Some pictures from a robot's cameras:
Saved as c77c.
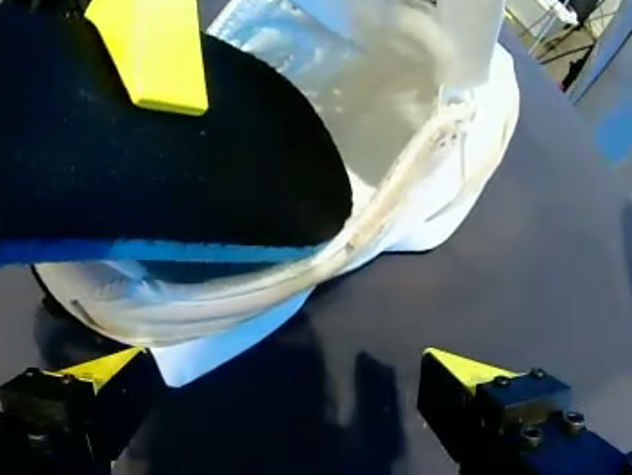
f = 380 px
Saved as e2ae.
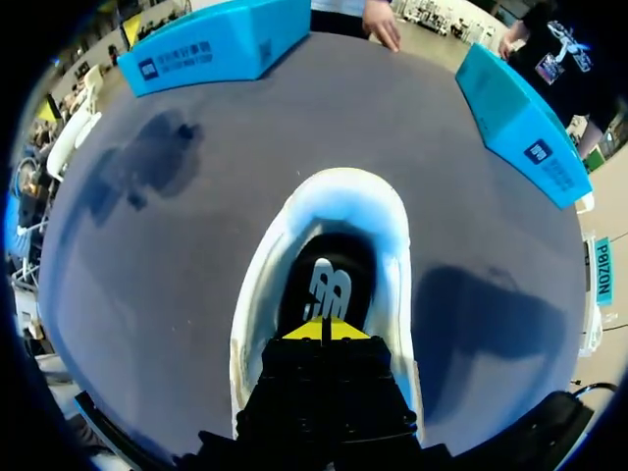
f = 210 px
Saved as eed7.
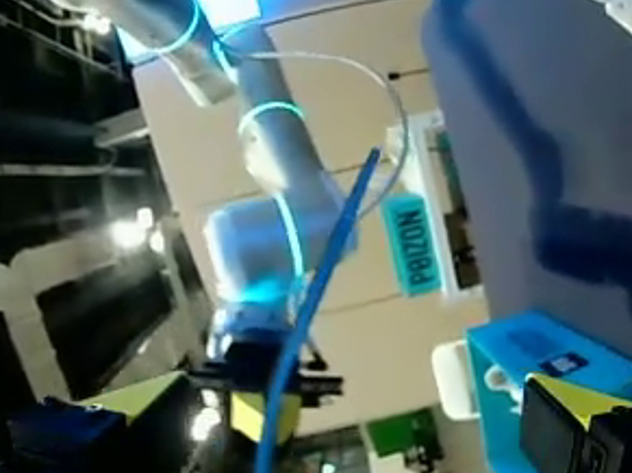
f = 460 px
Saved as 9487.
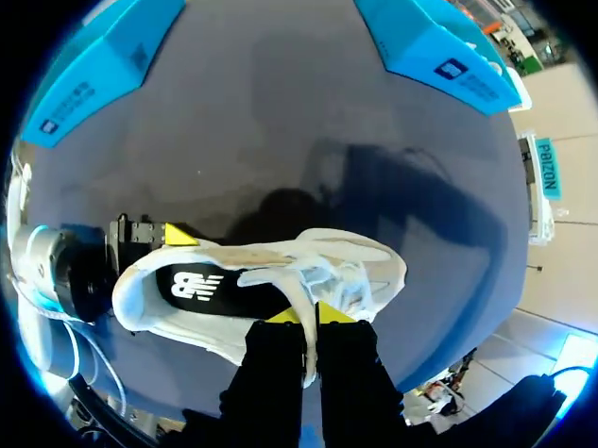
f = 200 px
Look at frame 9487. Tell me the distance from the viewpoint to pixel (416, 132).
9.8 inches
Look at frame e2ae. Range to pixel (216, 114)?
8.6 inches
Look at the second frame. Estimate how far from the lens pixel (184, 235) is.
6.8 inches
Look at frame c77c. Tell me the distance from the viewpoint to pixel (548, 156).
10.2 inches
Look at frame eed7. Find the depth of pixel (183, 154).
89.2 inches
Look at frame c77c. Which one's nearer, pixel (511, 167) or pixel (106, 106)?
pixel (106, 106)
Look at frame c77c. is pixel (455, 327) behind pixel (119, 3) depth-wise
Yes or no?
yes
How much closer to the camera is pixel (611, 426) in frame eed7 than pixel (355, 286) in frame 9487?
2.7 inches
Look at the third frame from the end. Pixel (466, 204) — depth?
8.6 inches
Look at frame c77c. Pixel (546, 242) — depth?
8.9 inches
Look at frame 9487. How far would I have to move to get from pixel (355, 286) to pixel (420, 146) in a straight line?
9.9 inches
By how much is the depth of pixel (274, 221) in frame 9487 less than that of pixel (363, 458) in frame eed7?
225.3 inches
